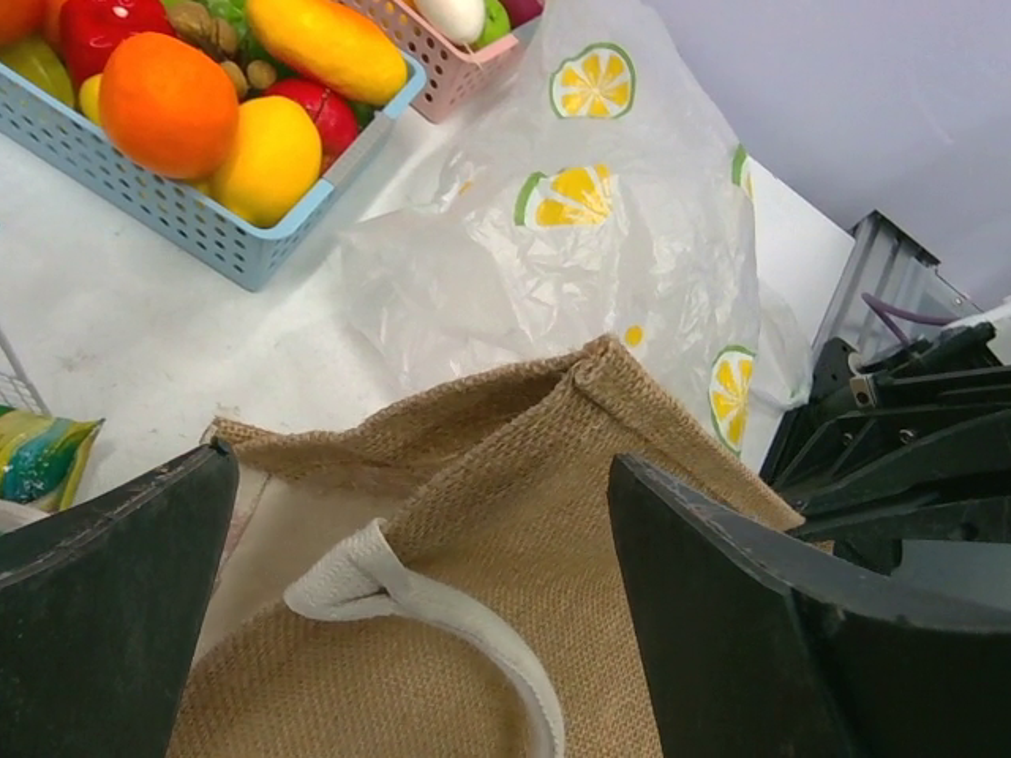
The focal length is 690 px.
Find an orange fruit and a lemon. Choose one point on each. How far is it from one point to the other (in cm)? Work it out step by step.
Orange fruit: at (168, 93), depth ≈ 35.5 cm
Lemon: at (266, 177), depth ≈ 41.8 cm
Offset in the image plane ≈ 4.3 cm
Depth offset = 41.8 - 35.5 = 6.3 cm
Distance = sqrt(offset in the image plane^2 + depth offset^2) = sqrt(4.3^2 + 6.3^2) = 7.6 cm
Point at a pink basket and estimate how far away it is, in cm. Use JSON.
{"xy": [462, 71], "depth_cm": 55.0}
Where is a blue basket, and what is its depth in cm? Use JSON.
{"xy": [242, 251], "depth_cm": 44.5}
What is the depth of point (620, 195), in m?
0.389
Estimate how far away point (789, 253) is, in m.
0.694
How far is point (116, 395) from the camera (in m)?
0.432
